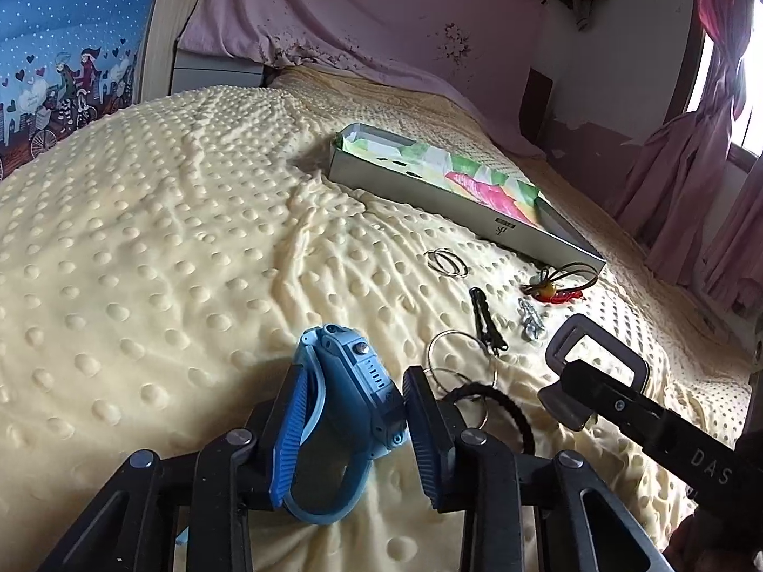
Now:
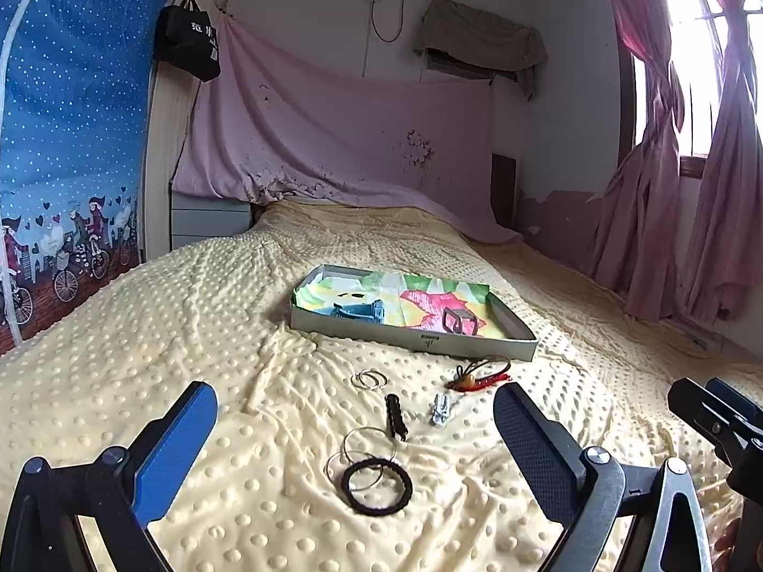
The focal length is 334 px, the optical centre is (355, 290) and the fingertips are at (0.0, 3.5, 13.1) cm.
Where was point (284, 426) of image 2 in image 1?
[341, 321]
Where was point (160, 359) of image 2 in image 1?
[140, 206]
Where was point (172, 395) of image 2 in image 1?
[155, 259]
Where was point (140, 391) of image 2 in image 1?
[101, 253]
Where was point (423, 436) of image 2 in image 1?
[520, 355]
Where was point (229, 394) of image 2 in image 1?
[246, 261]
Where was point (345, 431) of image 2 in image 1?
[428, 336]
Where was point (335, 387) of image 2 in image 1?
[408, 264]
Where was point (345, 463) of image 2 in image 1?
[433, 389]
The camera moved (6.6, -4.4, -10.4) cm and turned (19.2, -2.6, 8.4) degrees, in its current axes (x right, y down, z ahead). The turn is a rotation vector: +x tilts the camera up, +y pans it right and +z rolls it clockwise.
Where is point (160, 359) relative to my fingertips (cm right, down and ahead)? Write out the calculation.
In image 1: (140, 206)
Lens distortion: too large to triangulate
Depth by eye ≈ 30.1 cm
Right of the camera ≈ -20.5 cm
Down from the camera ≈ 7.3 cm
Offset = (right, down, depth) − fingertips = (-20.5, 7.3, 30.1) − (0.0, 3.5, 13.1) = (-20.5, 3.8, 17.0) cm
Would the fingertips close on that exact spot? no
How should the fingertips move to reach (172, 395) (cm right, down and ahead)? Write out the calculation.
In image 1: (155, 259)
Lens distortion: too large to triangulate
Depth by eye ≈ 25.7 cm
Right of the camera ≈ -16.5 cm
Down from the camera ≈ 9.5 cm
Offset = (right, down, depth) − fingertips = (-16.5, 9.5, 25.7) − (0.0, 3.5, 13.1) = (-16.5, 6.0, 12.6) cm
Would the fingertips close on that exact spot? no
